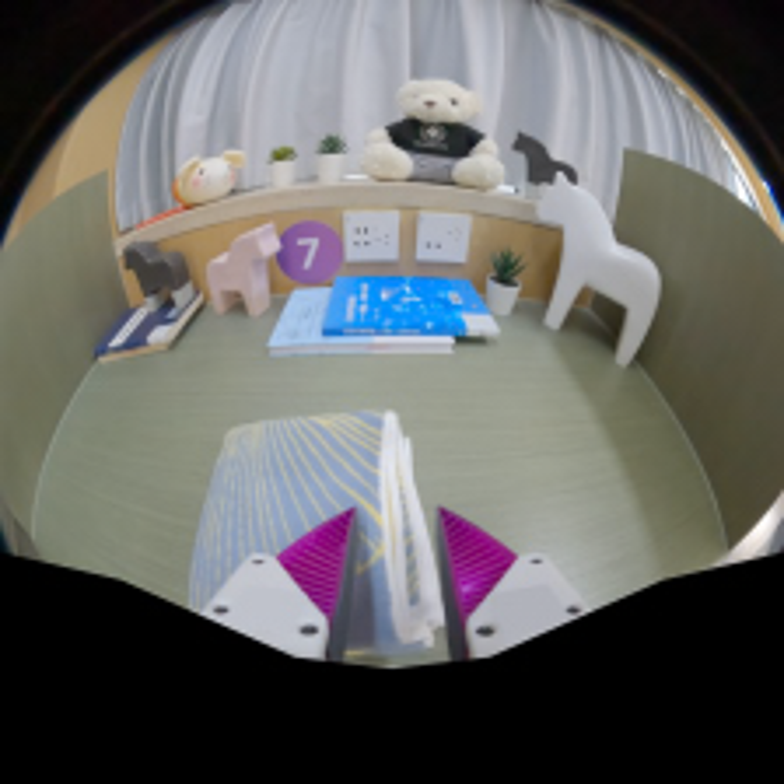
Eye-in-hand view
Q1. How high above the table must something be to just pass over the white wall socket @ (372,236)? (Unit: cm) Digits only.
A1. 14.3

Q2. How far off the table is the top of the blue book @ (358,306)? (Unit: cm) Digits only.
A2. 3.0

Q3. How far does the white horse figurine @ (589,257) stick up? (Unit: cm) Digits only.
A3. 23.6

